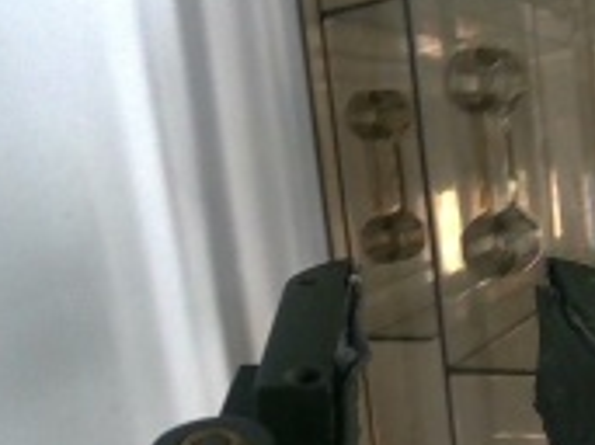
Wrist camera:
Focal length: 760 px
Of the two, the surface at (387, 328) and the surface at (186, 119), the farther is the surface at (387, 328).
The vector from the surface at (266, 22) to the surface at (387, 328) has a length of seven centimetres.
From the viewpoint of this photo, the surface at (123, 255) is thirteen centimetres away.
